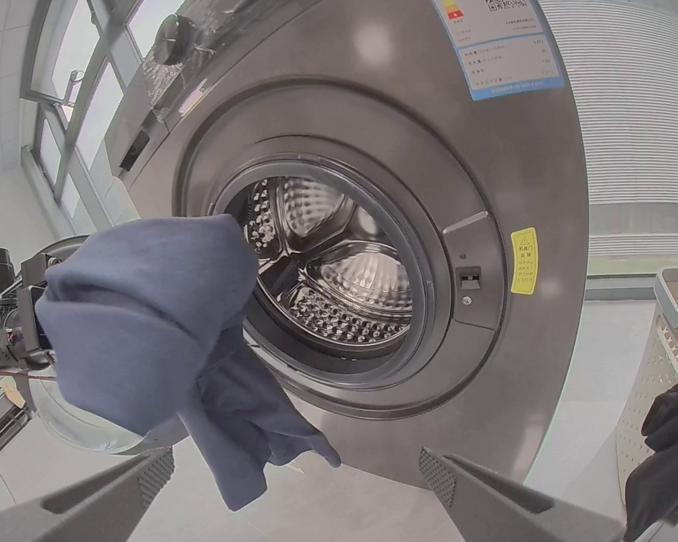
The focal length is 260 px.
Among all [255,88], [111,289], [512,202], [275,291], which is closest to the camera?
[111,289]

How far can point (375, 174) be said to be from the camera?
22.8 cm

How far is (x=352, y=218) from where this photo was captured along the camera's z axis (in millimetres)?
571

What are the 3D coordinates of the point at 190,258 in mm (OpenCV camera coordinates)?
(-72, -8, 117)

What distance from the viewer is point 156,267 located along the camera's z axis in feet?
0.34

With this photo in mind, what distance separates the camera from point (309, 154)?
23.8cm

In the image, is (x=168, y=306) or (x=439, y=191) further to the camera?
(x=439, y=191)

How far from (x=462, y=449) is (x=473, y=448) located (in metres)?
0.02

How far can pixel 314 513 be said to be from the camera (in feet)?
1.36

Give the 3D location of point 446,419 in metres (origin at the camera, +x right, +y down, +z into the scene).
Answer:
(0.147, 0.185, 0.303)

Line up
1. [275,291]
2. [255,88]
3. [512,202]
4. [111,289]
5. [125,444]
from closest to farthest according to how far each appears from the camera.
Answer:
[111,289]
[512,202]
[255,88]
[125,444]
[275,291]

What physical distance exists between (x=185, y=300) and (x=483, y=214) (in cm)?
21.0

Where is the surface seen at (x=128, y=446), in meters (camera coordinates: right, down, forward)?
(-0.341, 0.283, 0.283)

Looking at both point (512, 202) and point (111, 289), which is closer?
point (111, 289)

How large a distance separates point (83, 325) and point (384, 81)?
0.24 m

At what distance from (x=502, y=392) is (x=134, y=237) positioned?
1.148ft

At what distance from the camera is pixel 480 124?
0.17 meters

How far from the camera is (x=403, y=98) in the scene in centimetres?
18.1

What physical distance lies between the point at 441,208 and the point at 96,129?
254.1 cm

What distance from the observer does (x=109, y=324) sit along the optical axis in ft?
0.27

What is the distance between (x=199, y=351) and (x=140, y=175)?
0.39 m

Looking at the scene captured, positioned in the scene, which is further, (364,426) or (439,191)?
(364,426)

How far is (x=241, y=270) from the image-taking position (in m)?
0.14
